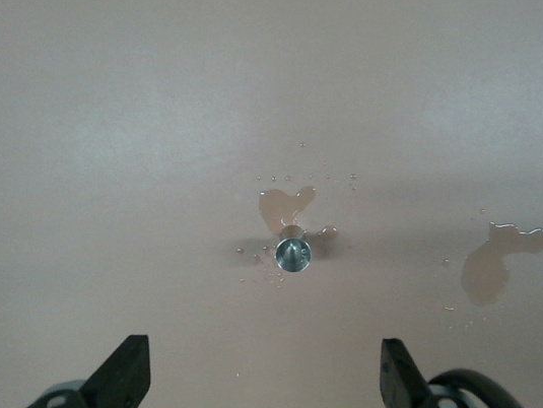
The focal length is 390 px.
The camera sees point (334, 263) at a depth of 64.0 cm.
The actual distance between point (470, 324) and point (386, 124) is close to 36.4 cm.
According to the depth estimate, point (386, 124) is 60.9 cm from the camera.
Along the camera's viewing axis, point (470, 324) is 64.1 cm out.
